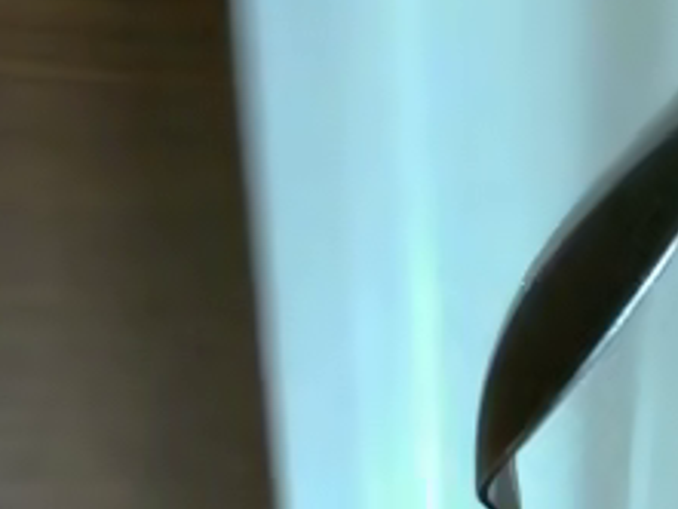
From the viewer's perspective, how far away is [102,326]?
0.227 metres

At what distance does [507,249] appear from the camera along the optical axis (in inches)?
8.44

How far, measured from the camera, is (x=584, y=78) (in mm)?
199

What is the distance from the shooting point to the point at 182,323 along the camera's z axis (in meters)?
0.226

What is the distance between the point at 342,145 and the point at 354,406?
48 millimetres

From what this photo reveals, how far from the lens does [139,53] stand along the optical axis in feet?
0.676

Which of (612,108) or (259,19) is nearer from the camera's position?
(259,19)

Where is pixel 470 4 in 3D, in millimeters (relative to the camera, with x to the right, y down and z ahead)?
(27, -50, 197)

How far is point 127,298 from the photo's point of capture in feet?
0.737

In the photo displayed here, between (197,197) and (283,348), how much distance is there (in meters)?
0.054

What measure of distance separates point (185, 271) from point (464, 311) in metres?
0.060

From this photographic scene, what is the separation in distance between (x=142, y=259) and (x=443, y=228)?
0.209 ft

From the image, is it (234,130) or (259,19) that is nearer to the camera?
(259,19)

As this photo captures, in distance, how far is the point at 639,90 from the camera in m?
0.198

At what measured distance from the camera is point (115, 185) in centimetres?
21.6

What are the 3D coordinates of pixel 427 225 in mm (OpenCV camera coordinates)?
(20, -6, 214)

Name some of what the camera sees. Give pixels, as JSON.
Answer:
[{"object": "slim metal utensil", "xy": [636, 246]}]

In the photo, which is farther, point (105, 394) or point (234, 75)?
point (105, 394)
